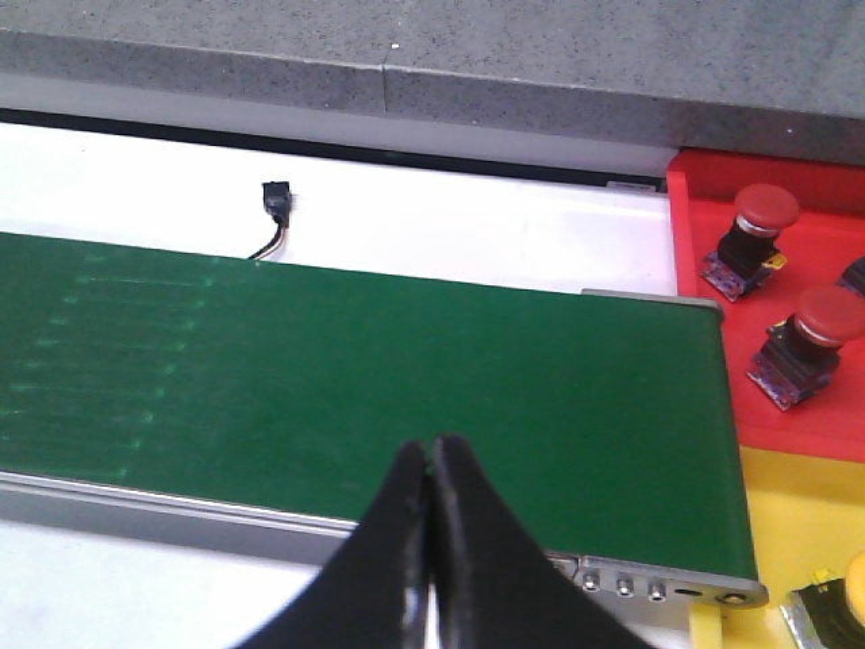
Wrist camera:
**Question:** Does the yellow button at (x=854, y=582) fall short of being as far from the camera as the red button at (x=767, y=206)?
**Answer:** yes

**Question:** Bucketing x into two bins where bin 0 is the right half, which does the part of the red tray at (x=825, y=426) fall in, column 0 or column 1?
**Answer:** column 0

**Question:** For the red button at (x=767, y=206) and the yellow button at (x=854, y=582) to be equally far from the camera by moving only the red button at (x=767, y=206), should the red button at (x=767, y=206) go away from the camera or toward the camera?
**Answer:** toward the camera

